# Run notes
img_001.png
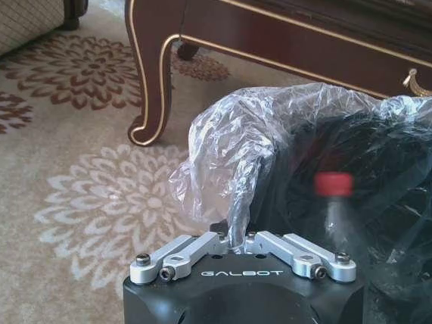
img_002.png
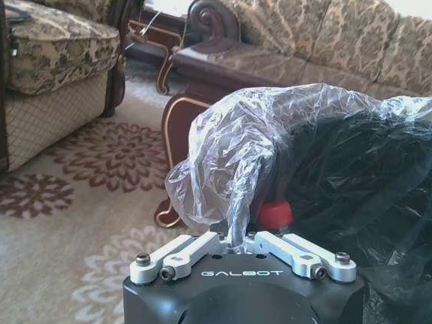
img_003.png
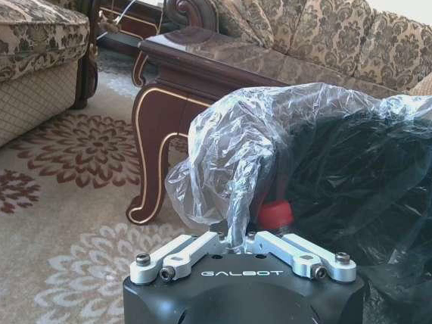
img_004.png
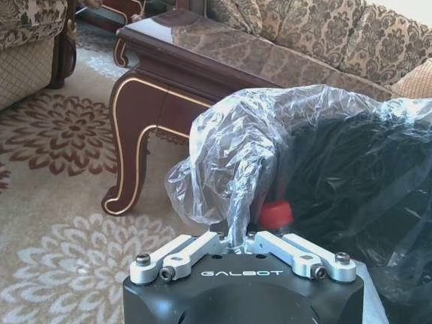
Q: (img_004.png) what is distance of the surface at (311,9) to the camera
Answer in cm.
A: The surface at (311,9) sits about 207.6 centimetres away.
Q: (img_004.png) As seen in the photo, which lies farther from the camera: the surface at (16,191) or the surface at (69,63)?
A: It's the surface at (69,63).
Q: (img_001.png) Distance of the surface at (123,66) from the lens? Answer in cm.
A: Its depth is about 111.4 centimetres.
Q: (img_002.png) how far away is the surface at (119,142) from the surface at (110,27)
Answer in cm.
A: Looks like 45.1 centimetres.
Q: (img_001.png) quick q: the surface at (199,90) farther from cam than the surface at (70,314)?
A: yes
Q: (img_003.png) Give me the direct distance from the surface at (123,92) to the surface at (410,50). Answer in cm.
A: Around 202.6 centimetres, point to point.
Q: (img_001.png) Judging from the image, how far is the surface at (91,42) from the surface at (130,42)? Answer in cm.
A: Approximately 68.5 centimetres.
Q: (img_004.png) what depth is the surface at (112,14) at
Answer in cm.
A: Roughly 229.1 centimetres.
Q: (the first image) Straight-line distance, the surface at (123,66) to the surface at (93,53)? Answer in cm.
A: My estimate is 13.8 centimetres.
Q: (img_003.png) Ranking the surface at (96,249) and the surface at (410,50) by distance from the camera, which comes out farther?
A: The farther one is the surface at (410,50).
